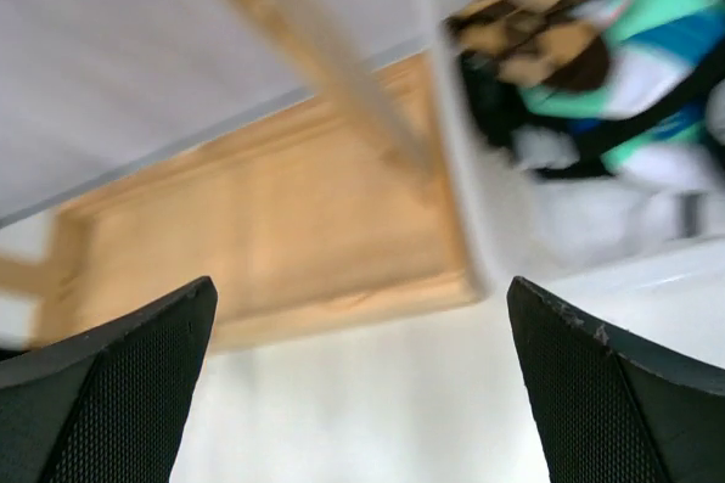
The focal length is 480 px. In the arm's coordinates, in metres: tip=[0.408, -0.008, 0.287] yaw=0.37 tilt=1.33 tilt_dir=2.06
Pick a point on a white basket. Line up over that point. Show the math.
White basket: pixel (511, 218)
Spot straight below the gripper: (518, 378)
Error right in the image: about 0.019 m
Error up in the image: about 0.109 m
Image right, in the arm's axes = (cos(yaw), sin(yaw)) = (cos(0.37), sin(0.37)) = (0.932, 0.362)
Image up, in the arm's axes = (-sin(yaw), cos(yaw)) = (-0.362, 0.932)
Move = error right * image right + error up * image up = 0.019 * (0.932, 0.362) + 0.109 * (-0.362, 0.932) = (-0.022, 0.108) m
New position = tip + move = (0.408, -0.008) + (-0.022, 0.108) = (0.386, 0.100) m
Distance to move = sqrt((-0.022)^2 + 0.108^2) = 0.110 m
Already lined up (within 0.02 m)? 0.110 >= 0.02, so no
